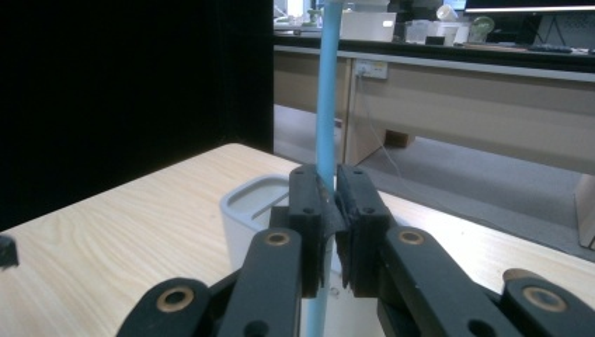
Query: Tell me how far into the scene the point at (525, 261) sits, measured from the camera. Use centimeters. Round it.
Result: approx. 34 cm
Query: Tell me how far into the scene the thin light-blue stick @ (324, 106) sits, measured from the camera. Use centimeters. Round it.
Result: approx. 10 cm
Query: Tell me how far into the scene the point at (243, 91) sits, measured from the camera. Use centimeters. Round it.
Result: approx. 141 cm
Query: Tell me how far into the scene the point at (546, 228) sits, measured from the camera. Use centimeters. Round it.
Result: approx. 137 cm
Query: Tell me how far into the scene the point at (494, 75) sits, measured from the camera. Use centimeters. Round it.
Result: approx. 119 cm
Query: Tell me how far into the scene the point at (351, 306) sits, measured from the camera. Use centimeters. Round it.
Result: approx. 19 cm
